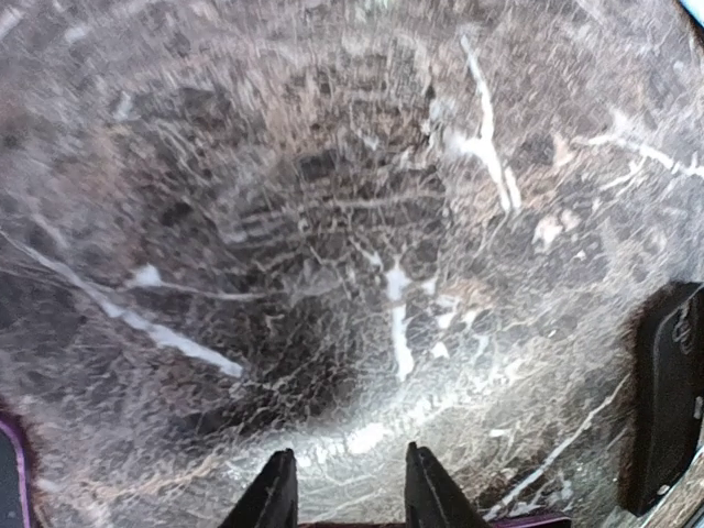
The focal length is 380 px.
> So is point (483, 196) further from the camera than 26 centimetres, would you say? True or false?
false
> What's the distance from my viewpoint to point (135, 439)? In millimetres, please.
~105 millimetres
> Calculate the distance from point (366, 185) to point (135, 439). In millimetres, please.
~115 millimetres
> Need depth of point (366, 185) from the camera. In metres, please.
~0.118 metres
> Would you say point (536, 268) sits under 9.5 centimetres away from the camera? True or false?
false
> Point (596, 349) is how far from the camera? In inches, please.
~5.7 inches
